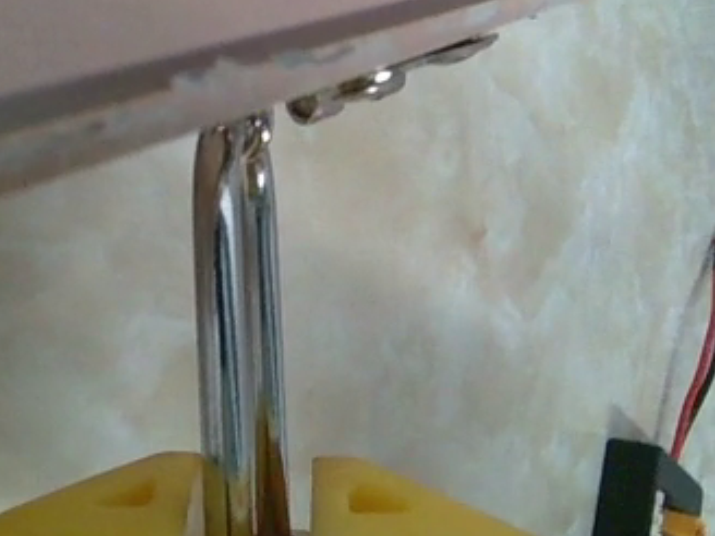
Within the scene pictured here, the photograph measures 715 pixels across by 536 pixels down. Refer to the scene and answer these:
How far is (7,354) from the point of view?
127mm

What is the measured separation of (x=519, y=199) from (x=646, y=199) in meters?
0.13

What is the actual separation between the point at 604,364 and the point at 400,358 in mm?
146

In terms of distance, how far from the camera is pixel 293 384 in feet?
0.61

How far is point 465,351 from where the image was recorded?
249 mm

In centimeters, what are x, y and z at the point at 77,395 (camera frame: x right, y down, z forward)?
(-4.6, 2.1, 13.8)

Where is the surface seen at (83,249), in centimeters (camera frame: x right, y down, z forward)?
(-4.5, -0.3, 13.8)

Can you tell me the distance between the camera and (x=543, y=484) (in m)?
0.30

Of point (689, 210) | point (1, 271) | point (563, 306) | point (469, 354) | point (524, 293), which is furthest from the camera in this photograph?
point (689, 210)

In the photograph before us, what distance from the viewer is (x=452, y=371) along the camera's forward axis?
244mm

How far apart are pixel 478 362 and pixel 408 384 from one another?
0.04 meters

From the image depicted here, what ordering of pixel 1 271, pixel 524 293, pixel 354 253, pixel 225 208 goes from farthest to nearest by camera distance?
pixel 524 293 > pixel 354 253 > pixel 1 271 > pixel 225 208

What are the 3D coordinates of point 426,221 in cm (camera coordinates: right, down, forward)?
(1.7, -1.3, 23.0)

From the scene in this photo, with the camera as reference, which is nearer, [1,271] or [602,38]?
[1,271]

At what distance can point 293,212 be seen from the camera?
0.18m

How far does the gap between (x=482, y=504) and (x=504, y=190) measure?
0.302 feet

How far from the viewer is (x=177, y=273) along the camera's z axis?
0.511 feet

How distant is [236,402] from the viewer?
0.08m

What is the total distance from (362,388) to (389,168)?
5.4 cm

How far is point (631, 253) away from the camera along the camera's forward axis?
1.196 feet

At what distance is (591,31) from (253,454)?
11.19 inches

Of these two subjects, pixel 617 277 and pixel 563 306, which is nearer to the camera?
pixel 563 306

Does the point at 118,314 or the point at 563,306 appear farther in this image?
the point at 563,306
